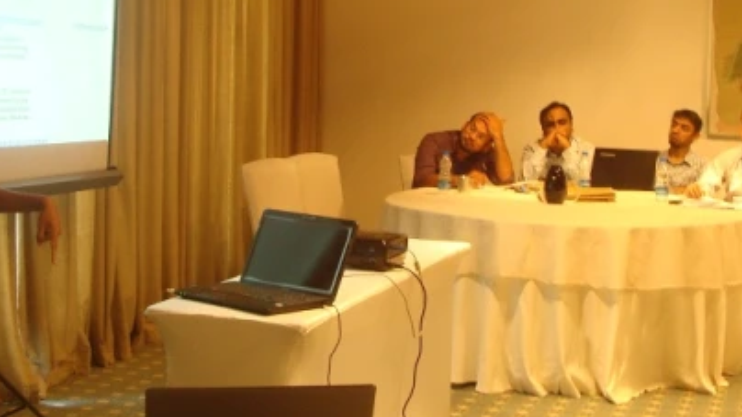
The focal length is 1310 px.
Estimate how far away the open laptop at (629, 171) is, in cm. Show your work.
Endpoints: (591, 168), (656, 171)
Real span ≈ 35.7 cm
Span in the image = sqrt((656 - 591)^2 + (171 - 168)^2) = 65 px
Distance from the camera = focal length * real span / span in the image = 1310 * 35.7 / 65 = 719.5 cm
